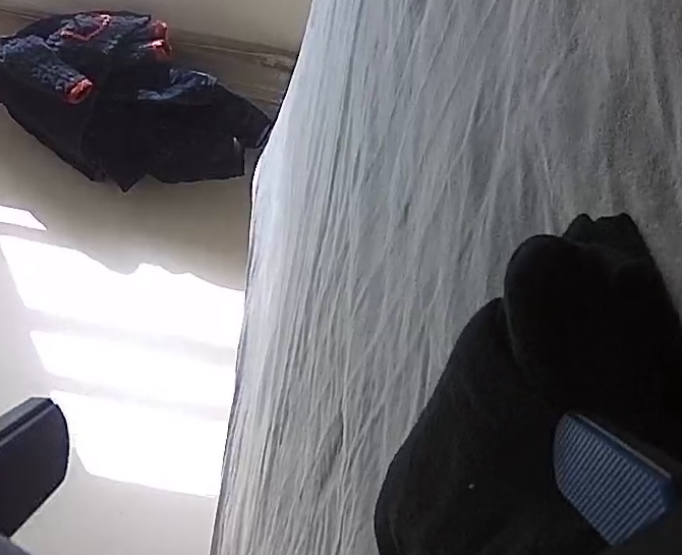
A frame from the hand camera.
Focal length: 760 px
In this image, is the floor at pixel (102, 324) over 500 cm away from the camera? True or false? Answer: false
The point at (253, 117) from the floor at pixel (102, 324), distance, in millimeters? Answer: 930 mm
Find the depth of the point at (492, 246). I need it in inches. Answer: 12.0 in
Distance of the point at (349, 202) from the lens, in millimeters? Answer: 699 mm
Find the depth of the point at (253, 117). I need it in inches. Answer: 106.9 in
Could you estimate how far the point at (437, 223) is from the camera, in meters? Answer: 0.393 m
